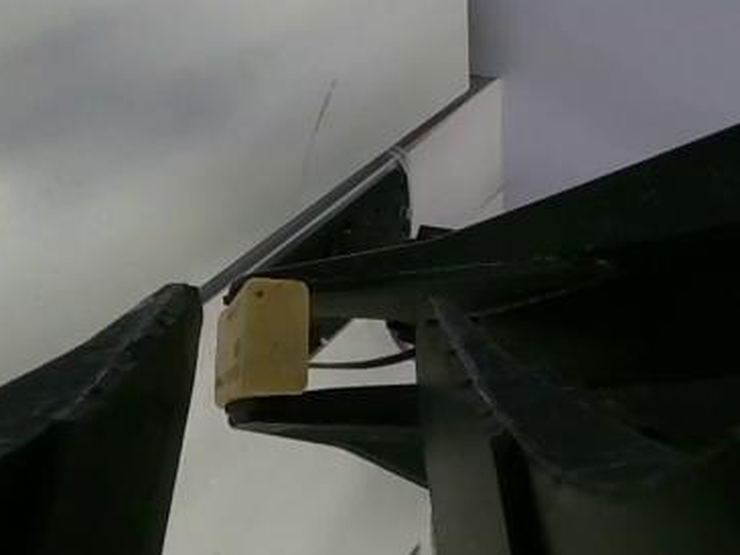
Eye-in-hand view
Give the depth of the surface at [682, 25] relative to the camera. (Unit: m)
0.687 m, roughly.

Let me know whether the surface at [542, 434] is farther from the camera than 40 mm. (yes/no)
yes

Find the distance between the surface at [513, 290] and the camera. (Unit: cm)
The depth is 18.1 cm.

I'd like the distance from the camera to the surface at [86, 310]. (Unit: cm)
The depth is 44.6 cm.

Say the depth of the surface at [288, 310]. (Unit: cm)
Maybe 15.7 cm.

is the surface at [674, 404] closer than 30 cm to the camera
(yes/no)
yes

